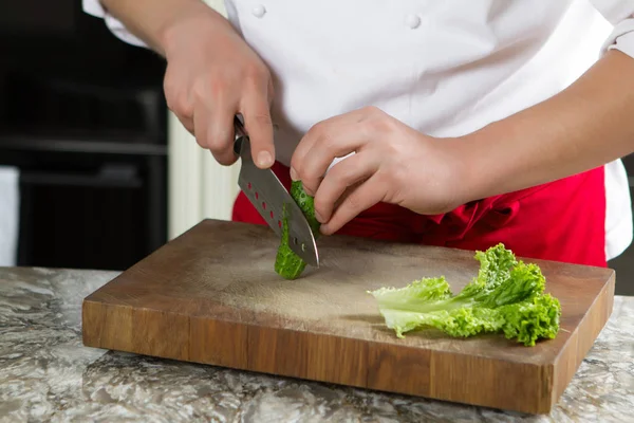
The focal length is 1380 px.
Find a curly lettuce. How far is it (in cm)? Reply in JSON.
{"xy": [478, 302], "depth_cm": 113.4}
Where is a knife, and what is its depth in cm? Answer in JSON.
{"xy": [273, 199], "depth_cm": 129.9}
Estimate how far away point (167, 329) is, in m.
1.14
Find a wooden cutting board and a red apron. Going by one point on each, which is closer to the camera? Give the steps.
Wooden cutting board: pixel (336, 317), depth: about 113.6 cm
Red apron: pixel (492, 220), depth: about 138.5 cm
Depths: 113.6 < 138.5
Closer to the camera: wooden cutting board
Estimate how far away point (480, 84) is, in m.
1.36
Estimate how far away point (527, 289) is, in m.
1.11
